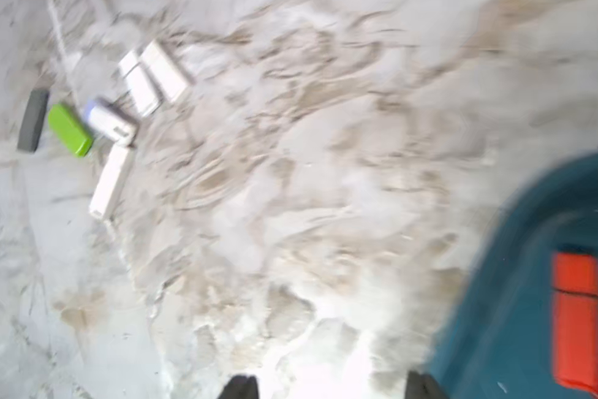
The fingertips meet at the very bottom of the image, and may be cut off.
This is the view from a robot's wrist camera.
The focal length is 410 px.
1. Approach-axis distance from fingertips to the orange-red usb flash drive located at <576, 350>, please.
6.8 cm ahead.
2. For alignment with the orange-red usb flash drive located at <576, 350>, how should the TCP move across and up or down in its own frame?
You'd move 10.8 cm right and 6.5 cm down.
